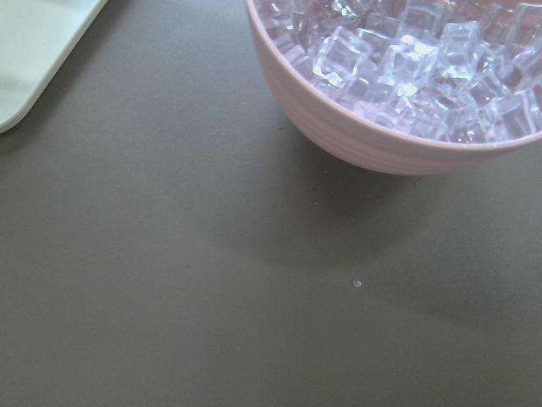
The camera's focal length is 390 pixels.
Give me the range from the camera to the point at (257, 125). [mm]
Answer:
283 mm
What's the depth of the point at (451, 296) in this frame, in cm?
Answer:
26.1 cm
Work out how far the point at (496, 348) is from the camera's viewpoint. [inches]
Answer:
10.0 in
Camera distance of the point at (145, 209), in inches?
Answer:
10.2 in
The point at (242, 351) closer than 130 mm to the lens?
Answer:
no
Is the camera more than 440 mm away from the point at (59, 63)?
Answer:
no
